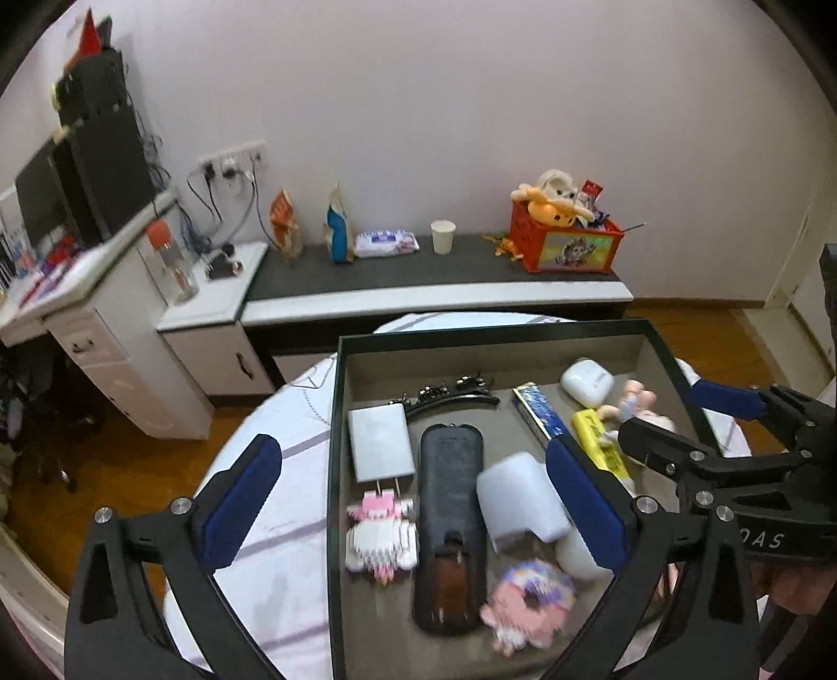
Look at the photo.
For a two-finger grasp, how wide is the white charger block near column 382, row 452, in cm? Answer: 3.9 centimetres.
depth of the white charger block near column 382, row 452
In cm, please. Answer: 20.1 centimetres.
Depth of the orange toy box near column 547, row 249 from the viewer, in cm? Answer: 85.9 centimetres.
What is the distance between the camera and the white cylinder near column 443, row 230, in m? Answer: 0.919 metres.
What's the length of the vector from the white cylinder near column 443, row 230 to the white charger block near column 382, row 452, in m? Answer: 0.835 metres.
